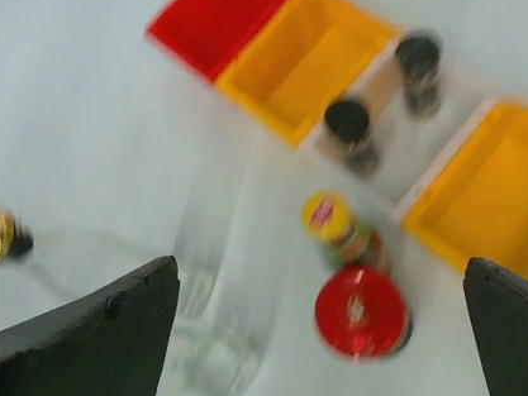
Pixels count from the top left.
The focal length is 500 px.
1. Is the red-lidded jar at (362, 311)'s width under 10cm? (yes/no)
Yes.
2. Estimate the distance that separates the yellow-capped sauce bottle at (348, 239) and the red-lidded jar at (362, 311).
Best guess: 5.2cm.
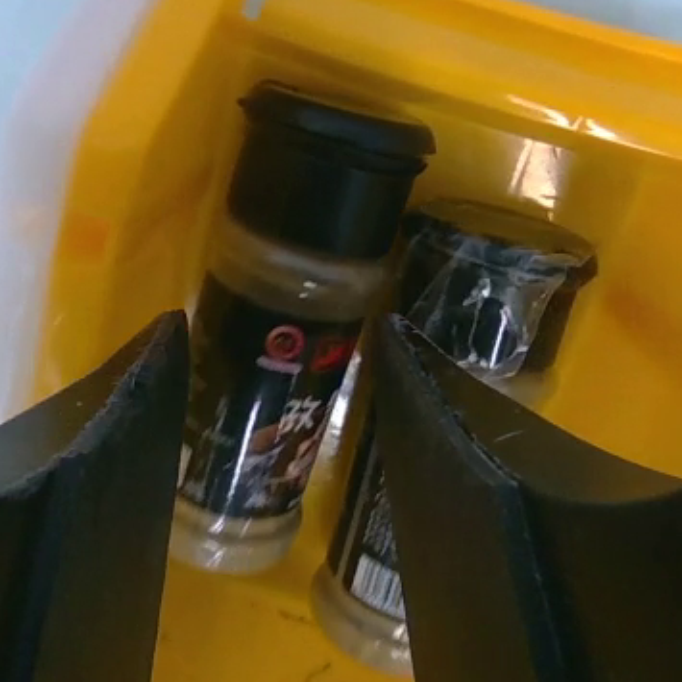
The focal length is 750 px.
3. Is the dark bottle at (325, 168)'s width under 2cm? (yes/no)
No.
